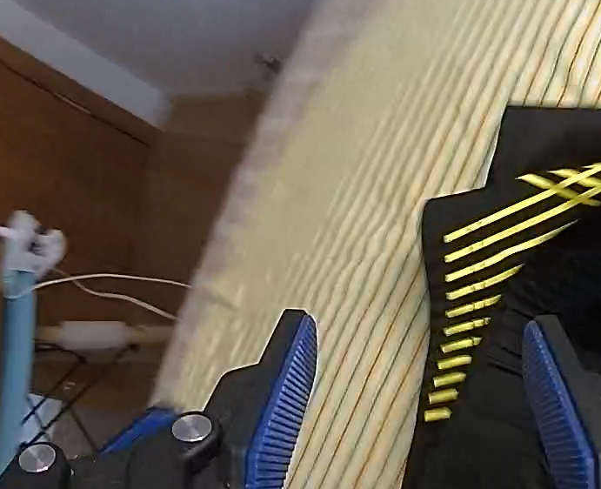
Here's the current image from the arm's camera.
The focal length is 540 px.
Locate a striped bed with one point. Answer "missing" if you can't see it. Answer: x=342, y=181
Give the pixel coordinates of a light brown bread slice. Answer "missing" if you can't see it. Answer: missing
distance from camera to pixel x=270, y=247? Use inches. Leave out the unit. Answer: 12
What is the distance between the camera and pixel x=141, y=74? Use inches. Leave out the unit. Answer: 56
